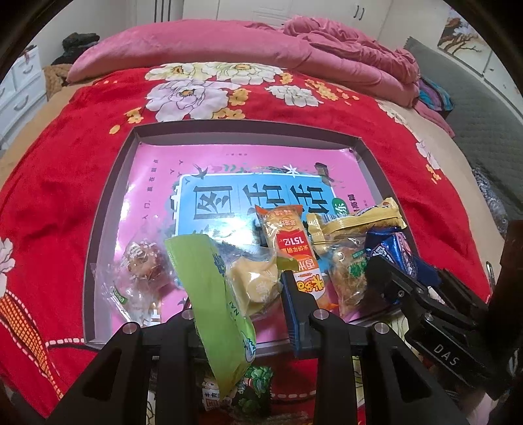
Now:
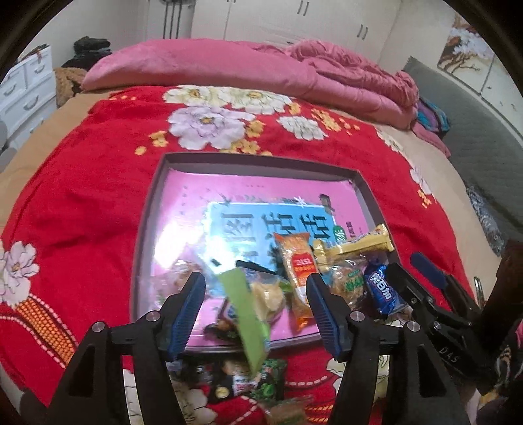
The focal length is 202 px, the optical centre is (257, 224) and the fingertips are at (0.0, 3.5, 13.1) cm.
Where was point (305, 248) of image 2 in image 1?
[296, 224]
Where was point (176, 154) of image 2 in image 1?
[146, 126]
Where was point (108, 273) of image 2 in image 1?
[73, 262]
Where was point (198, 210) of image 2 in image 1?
[168, 185]
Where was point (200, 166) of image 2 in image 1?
[174, 136]
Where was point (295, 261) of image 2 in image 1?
[282, 240]
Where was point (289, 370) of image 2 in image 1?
[277, 381]
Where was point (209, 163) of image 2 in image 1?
[183, 133]
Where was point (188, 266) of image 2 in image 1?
[142, 249]
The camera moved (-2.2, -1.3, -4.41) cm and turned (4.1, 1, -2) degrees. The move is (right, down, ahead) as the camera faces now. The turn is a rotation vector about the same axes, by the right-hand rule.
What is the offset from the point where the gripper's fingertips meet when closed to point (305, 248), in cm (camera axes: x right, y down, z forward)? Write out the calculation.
Match in image 1: (296, 224)
Lens distortion: too large to triangulate
Depth by eye ≈ 20.5 cm
Right of the camera ≈ 5.0 cm
Down from the camera ≈ 2.6 cm
Offset = (right, down, depth) − fingertips = (5.0, 2.6, 20.5) − (0.0, 3.5, 13.1) = (5.0, -0.9, 7.4) cm
If I closed now, would that point be between the fingertips? no
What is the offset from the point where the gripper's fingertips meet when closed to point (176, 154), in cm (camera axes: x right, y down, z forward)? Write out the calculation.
Match in image 1: (146, 126)
Lens distortion: too large to triangulate
Depth by eye ≈ 24.0 cm
Right of the camera ≈ -10.8 cm
Down from the camera ≈ -9.1 cm
Offset = (right, down, depth) − fingertips = (-10.8, -9.1, 24.0) − (0.0, 3.5, 13.1) = (-10.8, -12.6, 10.9) cm
If I closed now, would that point be between the fingertips? no
